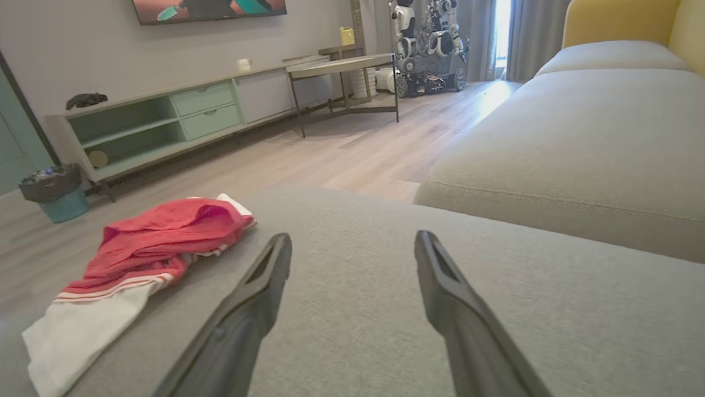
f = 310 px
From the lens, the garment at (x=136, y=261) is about 31.6 cm away.
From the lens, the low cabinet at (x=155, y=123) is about 181.4 cm away.
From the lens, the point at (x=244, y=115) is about 223.2 cm away.
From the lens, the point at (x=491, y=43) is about 320.7 cm away.
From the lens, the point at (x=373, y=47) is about 370.6 cm away.
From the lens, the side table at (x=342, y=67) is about 200.6 cm away.
